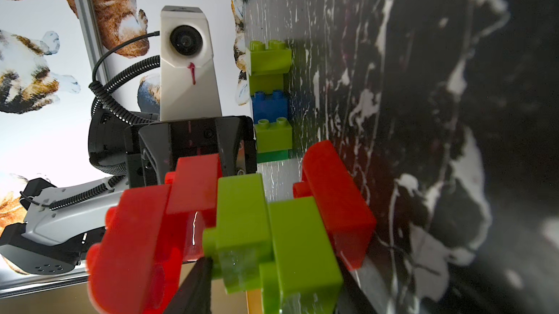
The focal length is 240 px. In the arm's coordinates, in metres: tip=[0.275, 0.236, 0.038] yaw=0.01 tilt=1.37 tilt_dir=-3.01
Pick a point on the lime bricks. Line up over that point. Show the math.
Lime bricks: at (297, 248)
Spot straight below the gripper: (275, 269)
Error right in the picture ≈ 0.008 m
Error up in the picture ≈ 0.026 m
Picture right, in the arm's axes = (cos(yaw), sin(yaw)) = (cos(0.01), sin(0.01)) = (1.000, 0.010)
Picture up, in the arm's axes = (-sin(yaw), cos(yaw)) = (-0.010, 1.000)
Move = error right * picture right + error up * picture up = 0.008 * (1.000, 0.010) + 0.026 * (-0.010, 1.000) = (0.008, 0.026) m
Target = tip + move = (0.275, 0.236) + (0.008, 0.026) = (0.283, 0.262) m
Length of the move = sqrt(0.008^2 + 0.026^2) = 0.027 m
Lined up before the move (within 0.02 m)? 0.027 >= 0.02, so no
